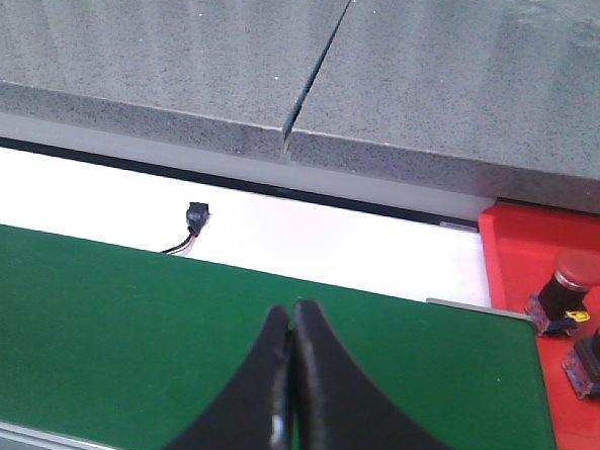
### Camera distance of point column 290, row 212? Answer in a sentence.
The depth is 54.4 centimetres.

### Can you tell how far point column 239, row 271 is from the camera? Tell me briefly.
Roughly 38.0 centimetres.

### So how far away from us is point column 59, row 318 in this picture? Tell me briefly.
Somewhere near 34.1 centimetres.

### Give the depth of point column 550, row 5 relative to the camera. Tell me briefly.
About 85.3 centimetres.

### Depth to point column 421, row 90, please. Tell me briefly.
Roughly 57.7 centimetres from the viewpoint.

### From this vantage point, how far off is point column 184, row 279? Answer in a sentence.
I'd say 37.2 centimetres.

